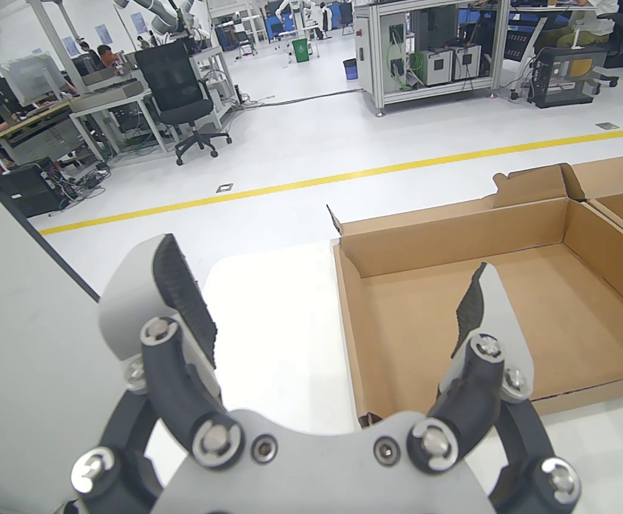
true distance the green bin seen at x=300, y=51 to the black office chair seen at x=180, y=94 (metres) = 3.6
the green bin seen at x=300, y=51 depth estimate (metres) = 5.3
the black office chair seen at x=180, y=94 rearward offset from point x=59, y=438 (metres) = 2.4
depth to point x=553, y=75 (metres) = 2.2
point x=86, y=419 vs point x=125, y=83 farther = point x=125, y=83
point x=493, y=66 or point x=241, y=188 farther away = point x=493, y=66
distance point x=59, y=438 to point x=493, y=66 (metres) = 3.8
